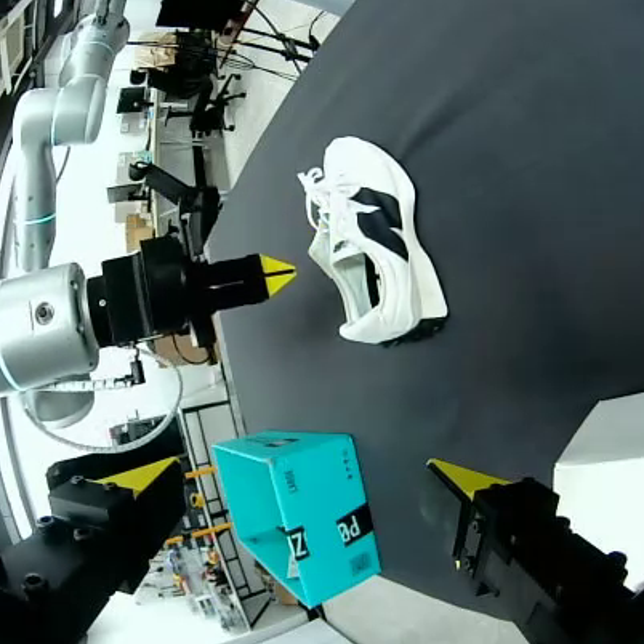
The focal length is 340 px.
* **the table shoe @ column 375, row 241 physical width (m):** 0.134
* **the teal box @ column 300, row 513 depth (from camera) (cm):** 47.4
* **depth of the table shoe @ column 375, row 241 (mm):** 343
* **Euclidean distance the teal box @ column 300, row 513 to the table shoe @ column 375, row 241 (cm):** 40.4
